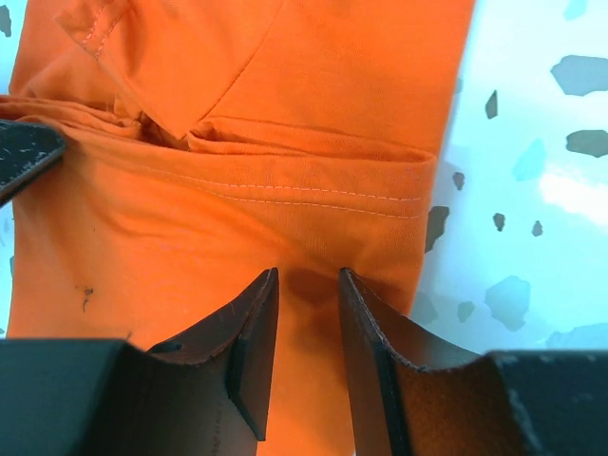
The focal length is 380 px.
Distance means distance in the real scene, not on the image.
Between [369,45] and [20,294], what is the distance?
0.783 feet

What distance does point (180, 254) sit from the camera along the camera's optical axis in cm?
17.0

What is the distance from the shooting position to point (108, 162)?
0.17 meters

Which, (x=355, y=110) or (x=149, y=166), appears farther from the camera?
(x=149, y=166)

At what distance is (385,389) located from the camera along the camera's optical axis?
2.39 inches

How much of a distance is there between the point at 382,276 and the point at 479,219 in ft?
0.13

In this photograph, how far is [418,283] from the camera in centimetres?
14.2

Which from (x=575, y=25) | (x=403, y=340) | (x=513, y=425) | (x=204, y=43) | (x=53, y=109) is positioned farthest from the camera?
(x=53, y=109)

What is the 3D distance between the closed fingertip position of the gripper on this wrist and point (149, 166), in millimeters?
86

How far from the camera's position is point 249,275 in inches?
6.34

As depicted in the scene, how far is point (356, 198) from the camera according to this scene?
13.5 centimetres

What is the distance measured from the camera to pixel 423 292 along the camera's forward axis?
142mm

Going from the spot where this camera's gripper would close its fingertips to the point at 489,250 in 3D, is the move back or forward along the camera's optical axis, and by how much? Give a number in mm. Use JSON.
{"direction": "back", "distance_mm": 19}

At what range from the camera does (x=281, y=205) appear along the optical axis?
0.14 meters

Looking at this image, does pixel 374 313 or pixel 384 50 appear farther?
pixel 384 50

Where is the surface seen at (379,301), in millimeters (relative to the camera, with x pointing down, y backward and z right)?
(19, -107, 19)

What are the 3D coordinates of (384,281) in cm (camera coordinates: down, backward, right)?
(1.8, -14.0, 2.7)

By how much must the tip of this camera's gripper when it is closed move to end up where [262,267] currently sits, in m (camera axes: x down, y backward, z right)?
(-0.004, -0.008, -0.019)

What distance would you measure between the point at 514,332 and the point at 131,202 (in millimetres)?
169

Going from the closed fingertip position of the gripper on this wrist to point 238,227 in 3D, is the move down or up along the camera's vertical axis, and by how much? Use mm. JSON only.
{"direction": "up", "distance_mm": 21}

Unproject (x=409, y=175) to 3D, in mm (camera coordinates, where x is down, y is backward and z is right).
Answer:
(-20, -128, 34)

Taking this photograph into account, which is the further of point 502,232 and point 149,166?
point 149,166

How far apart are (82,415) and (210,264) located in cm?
13.9

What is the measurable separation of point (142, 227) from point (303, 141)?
0.09 m

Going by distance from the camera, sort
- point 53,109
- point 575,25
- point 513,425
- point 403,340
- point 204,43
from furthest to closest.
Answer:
1. point 53,109
2. point 204,43
3. point 575,25
4. point 403,340
5. point 513,425

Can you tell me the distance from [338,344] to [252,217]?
0.207 ft

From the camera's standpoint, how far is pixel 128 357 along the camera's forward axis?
0.04 metres
